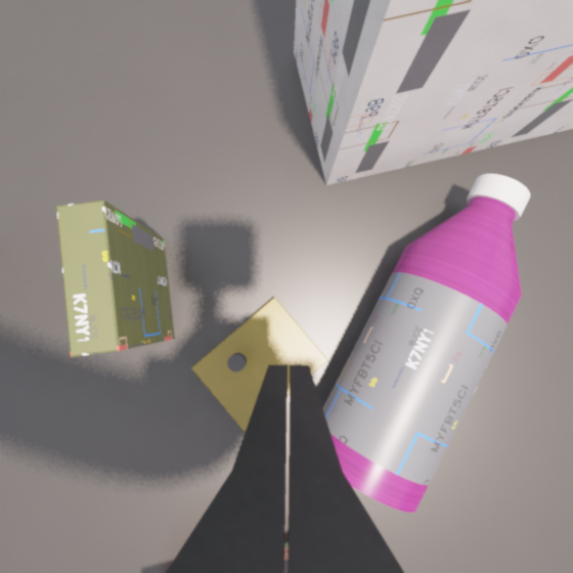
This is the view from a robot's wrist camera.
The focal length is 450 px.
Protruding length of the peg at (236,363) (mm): 13
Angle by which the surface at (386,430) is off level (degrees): 14
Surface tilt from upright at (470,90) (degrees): 0
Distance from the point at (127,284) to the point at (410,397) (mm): 143
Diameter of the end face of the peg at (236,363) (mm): 10
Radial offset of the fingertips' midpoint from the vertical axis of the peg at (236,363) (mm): 29
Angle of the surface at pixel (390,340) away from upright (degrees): 45
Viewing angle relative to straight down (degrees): 4
